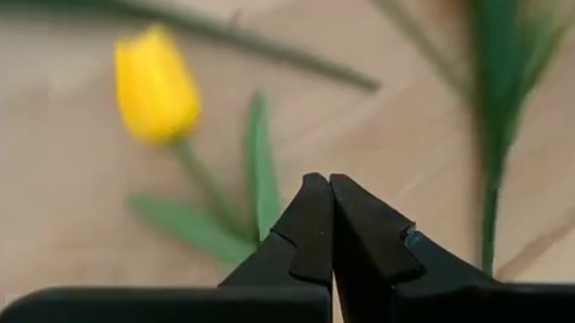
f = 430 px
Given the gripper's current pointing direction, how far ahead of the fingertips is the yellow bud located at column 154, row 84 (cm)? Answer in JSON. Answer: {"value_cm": 7.1}
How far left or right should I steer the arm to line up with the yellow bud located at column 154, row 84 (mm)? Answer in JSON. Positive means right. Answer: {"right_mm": -63}
